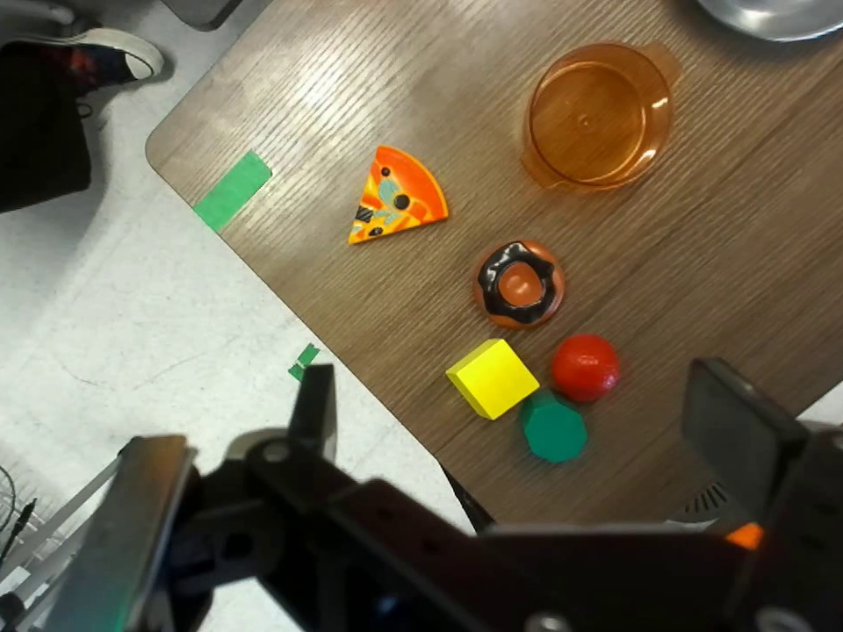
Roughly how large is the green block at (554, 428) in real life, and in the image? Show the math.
Actual size ~ 5.0 cm
Endpoints: (540, 390), (567, 461)
Size in pixels = sqrt((567 - 540)**2 + (461 - 390)**2) = 76 px
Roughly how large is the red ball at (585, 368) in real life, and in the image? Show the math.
Actual size ~ 4.4 cm
Endpoints: (585, 334), (585, 401)
Size in pixels = 401 - 334 = 67 px
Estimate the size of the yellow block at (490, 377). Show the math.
Actual size ~ 4.4 cm
Endpoints: (471, 352), (513, 405)
Size in pixels = sqrt((513 - 471)**2 + (405 - 352)**2) = 68 px
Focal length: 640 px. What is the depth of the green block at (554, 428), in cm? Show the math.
Depth = focal length * actual size / size in pixels = 640 * 5.0 / 76 = 42.1 cm
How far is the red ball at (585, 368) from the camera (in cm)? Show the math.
Depth = focal length * actual size / size in pixels = 640 * 4.4 / 67 = 42.0 cm
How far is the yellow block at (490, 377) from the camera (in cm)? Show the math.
Depth = focal length * actual size / size in pixels = 640 * 4.4 / 68 = 41.4 cm
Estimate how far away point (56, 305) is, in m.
1.210
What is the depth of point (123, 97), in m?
1.127
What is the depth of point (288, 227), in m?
0.449
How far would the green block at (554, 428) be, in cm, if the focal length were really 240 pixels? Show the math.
Depth = focal length * actual size / size in pixels = 240 * 5.0 / 76 = 15.8 cm
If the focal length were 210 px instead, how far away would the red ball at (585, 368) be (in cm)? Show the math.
Depth = focal length * actual size / size in pixels = 210 * 4.4 / 67 = 13.8 cm
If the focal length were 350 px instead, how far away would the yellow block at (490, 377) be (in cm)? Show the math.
Depth = focal length * actual size / size in pixels = 350 * 4.4 / 68 = 22.6 cm
